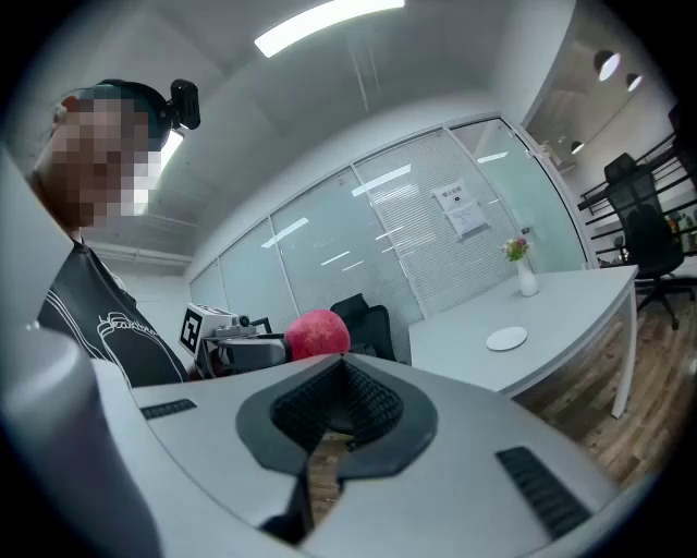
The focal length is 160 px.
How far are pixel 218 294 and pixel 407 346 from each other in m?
2.542

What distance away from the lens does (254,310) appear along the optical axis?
1806mm

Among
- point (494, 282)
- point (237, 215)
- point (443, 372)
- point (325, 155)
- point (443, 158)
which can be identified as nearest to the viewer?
point (443, 372)

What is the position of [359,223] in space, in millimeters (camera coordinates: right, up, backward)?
(114, 488, -1497)

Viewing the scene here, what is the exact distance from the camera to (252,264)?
6.095 ft

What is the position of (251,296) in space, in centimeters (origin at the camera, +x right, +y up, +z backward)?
(-117.9, -25.5, -183.4)

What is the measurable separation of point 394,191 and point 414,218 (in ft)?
1.080

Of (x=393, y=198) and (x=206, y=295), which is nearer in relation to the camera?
(x=393, y=198)

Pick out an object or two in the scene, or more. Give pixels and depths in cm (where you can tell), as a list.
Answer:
- plate (508, 340)
- apple (317, 334): 16.7 cm

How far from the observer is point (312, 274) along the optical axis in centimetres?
160.6

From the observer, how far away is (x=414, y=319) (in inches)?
51.56

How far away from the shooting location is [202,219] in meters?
2.320

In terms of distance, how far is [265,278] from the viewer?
1780 mm

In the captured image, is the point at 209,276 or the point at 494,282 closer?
the point at 494,282

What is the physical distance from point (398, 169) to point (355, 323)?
150.6 centimetres

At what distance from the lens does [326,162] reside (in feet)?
5.435

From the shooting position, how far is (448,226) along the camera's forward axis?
126.8 centimetres

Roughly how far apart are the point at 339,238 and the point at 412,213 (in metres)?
0.711
